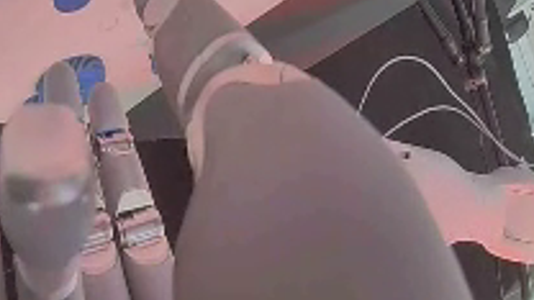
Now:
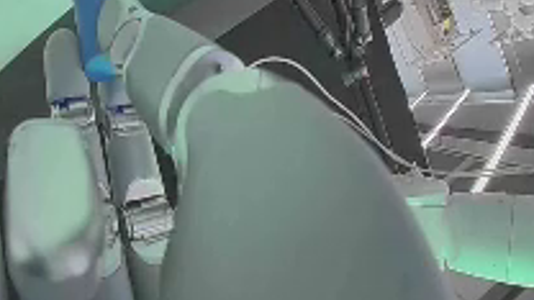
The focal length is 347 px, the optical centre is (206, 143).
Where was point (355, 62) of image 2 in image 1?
[475, 70]
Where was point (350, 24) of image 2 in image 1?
[471, 32]
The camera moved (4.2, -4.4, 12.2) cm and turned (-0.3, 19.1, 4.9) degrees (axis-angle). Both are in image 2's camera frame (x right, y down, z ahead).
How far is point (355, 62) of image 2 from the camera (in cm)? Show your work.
Same point in image 1: (475, 70)
Lens distortion: too large to triangulate
Depth: about 64.3 cm
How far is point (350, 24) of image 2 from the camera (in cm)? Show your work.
Same point in image 1: (471, 32)
Lens distortion: too large to triangulate
Depth: about 64.0 cm
